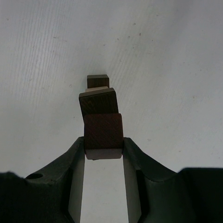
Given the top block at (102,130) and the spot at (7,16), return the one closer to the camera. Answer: The top block at (102,130)
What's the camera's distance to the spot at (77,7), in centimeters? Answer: 24 cm
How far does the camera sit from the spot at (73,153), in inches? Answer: 4 in
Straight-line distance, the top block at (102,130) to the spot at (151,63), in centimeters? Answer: 17 cm
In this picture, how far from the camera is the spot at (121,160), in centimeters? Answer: 32 cm
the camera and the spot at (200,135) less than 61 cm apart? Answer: Yes
